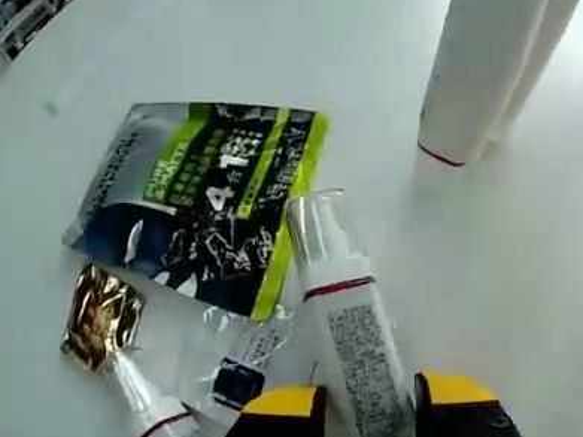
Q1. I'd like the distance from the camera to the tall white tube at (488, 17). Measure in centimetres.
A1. 5.4cm

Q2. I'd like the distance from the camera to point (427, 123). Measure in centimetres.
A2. 10.7cm

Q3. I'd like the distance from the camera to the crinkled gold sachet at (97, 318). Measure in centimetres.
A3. 15.7cm

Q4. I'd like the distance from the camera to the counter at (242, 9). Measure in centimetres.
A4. 25.3cm

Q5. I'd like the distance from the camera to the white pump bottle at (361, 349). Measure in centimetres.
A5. 10.2cm

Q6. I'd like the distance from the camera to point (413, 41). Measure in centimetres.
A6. 19.5cm

